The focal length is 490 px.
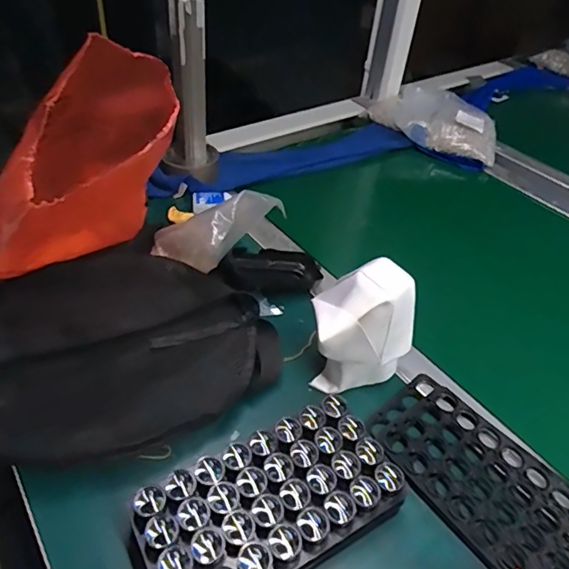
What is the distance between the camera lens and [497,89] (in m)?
1.080

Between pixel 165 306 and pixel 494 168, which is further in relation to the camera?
pixel 494 168

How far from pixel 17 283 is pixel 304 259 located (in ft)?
1.066

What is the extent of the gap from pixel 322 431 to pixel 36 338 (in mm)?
281

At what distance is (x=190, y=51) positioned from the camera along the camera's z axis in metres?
0.624

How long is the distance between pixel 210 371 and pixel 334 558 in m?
0.185

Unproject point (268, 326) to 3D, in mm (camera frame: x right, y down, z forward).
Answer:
(-17, 43, 511)

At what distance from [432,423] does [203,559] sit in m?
0.241

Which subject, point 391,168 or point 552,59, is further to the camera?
point 552,59

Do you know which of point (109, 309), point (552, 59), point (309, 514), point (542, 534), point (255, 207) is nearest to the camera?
point (309, 514)

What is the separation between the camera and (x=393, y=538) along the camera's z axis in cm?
40.1

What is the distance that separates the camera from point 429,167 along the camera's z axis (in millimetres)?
891

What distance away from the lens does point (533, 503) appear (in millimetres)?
418

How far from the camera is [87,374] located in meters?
0.454

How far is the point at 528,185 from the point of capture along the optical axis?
0.822m

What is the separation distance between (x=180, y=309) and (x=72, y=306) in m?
0.104

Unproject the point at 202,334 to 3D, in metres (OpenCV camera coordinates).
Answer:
(-0.080, 0.049, 0.477)

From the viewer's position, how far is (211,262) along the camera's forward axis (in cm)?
59.3

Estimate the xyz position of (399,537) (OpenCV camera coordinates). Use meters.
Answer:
(0.092, 0.203, 0.402)

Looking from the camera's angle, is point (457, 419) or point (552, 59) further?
point (552, 59)

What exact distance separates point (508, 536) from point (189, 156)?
590mm

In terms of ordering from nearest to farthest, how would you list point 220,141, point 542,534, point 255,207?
point 542,534
point 255,207
point 220,141

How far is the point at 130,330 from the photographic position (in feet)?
1.577
